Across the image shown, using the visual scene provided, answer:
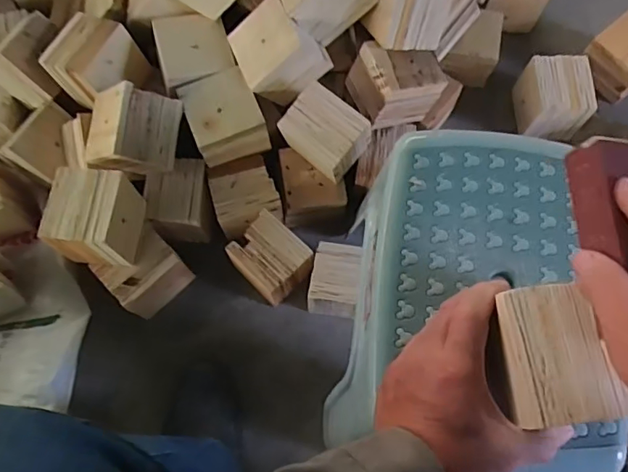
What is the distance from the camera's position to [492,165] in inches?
19.93

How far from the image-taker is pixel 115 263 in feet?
2.31

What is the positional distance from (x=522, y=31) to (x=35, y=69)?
0.79 metres

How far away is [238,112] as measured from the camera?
27.77 inches

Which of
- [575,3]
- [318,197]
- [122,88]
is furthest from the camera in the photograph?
[575,3]

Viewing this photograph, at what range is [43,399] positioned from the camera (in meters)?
0.65

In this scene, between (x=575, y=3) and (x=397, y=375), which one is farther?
(x=575, y=3)

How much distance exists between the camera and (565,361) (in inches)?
14.01

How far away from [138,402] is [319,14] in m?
0.58

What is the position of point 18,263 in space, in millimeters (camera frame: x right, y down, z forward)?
(-444, 42, 797)

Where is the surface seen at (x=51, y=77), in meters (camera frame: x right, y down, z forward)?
(-0.379, -0.229, 0.767)

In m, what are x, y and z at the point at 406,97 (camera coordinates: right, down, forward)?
(0.122, -0.182, 0.699)

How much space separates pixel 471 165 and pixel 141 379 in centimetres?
53.8

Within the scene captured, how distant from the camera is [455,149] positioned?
0.51 m

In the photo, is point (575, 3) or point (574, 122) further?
point (575, 3)

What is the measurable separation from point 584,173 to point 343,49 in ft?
1.57

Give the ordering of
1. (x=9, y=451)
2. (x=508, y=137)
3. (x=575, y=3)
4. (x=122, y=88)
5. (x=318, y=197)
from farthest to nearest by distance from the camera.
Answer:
1. (x=575, y=3)
2. (x=318, y=197)
3. (x=122, y=88)
4. (x=508, y=137)
5. (x=9, y=451)

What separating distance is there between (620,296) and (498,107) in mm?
639

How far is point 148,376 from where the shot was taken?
2.490ft

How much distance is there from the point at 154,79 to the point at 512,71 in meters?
0.58

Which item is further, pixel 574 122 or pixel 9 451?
pixel 574 122

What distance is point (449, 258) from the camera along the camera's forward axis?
47.7cm

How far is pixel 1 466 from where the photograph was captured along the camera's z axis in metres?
0.25
